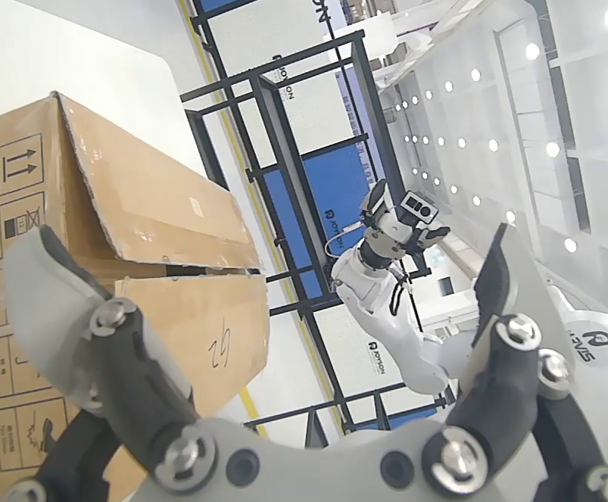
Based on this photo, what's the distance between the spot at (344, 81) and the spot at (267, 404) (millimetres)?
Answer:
I'd say 2596 mm.
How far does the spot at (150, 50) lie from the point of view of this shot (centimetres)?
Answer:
Its depth is about 203.2 cm.
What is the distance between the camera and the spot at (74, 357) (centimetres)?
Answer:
8.1 cm, roughly.
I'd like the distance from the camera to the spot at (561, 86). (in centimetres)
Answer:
Its depth is about 424.7 cm.
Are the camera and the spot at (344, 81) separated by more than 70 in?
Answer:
Yes
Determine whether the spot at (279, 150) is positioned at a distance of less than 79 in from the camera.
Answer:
Yes
